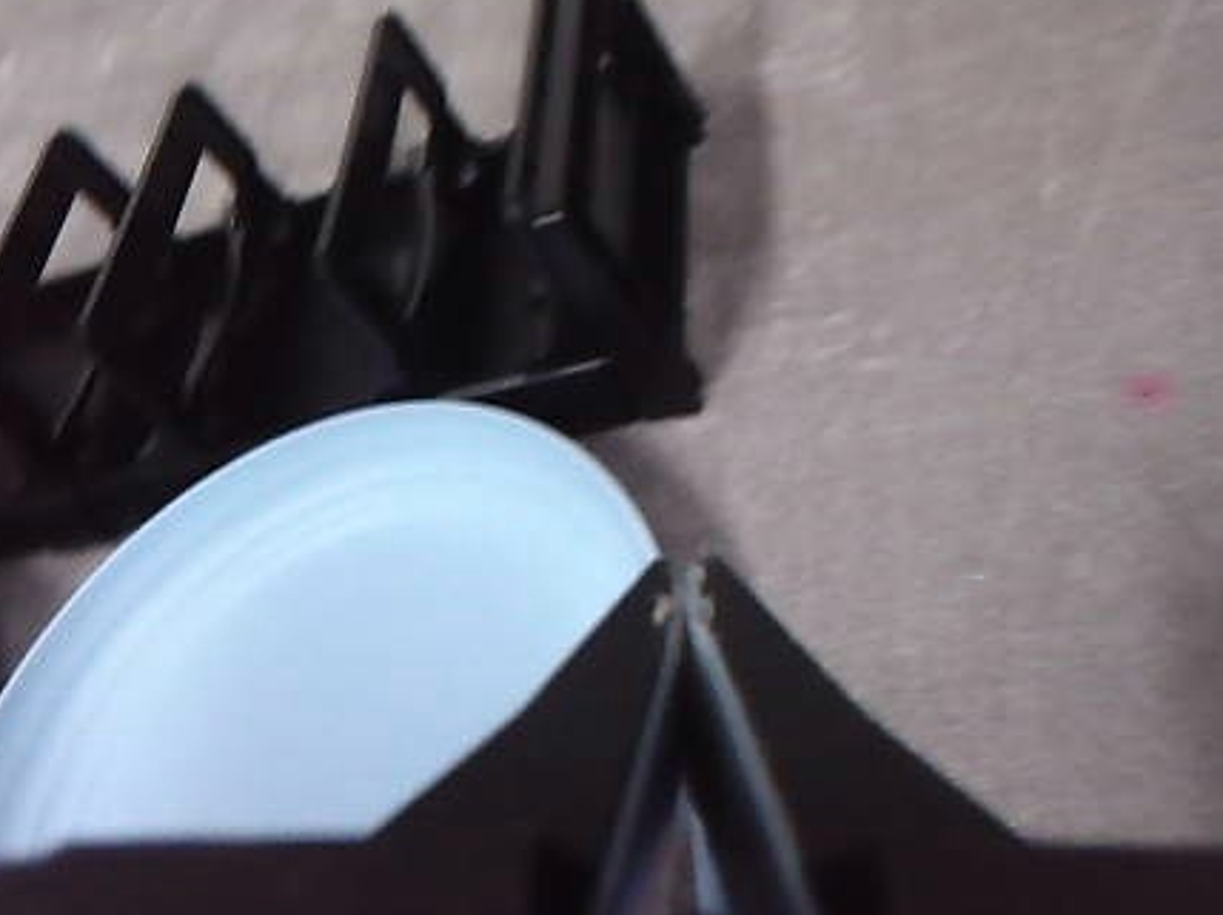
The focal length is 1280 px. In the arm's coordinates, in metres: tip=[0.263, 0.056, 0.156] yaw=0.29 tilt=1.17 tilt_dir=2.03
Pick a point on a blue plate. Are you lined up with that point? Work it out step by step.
Blue plate: pixel (309, 648)
Where the gripper would land, going straight down: below the image
Offset right in the image ≈ -0.162 m
Offset up in the image ≈ 0.112 m
Image right, in the arm's axes = (cos(yaw), sin(yaw)) = (cos(0.29), sin(0.29)) = (0.958, 0.286)
Image up, in the arm's axes = (-sin(yaw), cos(yaw)) = (-0.286, 0.958)
Move = offset right × image right + offset up × image up = -0.162 × (0.958, 0.286) + 0.112 × (-0.286, 0.958) = (-0.187, 0.061) m
Target = tip + move = (0.263, 0.056) + (-0.187, 0.061) = (0.076, 0.117) m
Length of the move = √((-0.187)² + 0.061²) = 0.197 m
Lined up (within 0.02 m)? 0.197 ≥ 0.02, so no
